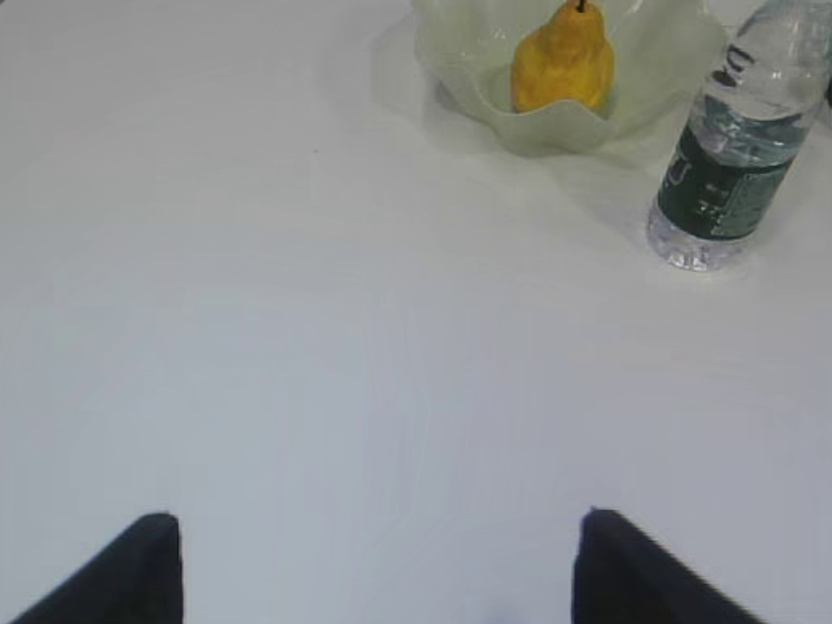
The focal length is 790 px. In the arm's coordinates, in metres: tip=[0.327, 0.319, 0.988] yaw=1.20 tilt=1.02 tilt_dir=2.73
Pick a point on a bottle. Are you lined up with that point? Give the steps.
Bottle: at (757, 103)
Going straight down, the gripper lands: below the picture
Error right in the picture ≈ 0.198 m
Error up in the picture ≈ 0.297 m
Picture right, in the arm's axes = (cos(yaw), sin(yaw)) = (cos(1.20), sin(1.20)) = (0.362, 0.932)
Picture up, in the arm's axes = (-sin(yaw), cos(yaw)) = (-0.932, 0.362)
Move = error right × picture right + error up × picture up = 0.198 × (0.362, 0.932) + 0.297 × (-0.932, 0.362) = (-0.205, 0.292) m
New position = tip + move = (0.327, 0.319) + (-0.205, 0.292) = (0.122, 0.611) m
Length of the move = √((-0.205)² + 0.292²) = 0.357 m
Lined up (within 0.02 m)? 0.357 ≥ 0.02, so no
